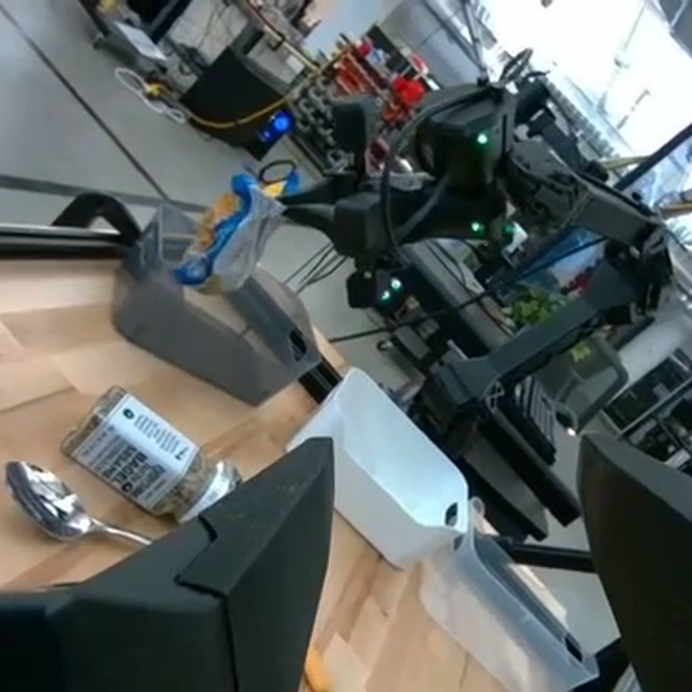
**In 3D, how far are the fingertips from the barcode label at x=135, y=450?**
Around 361 millimeters, I'd say.

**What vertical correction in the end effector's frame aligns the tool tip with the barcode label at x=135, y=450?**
Shift 148 millimeters down.

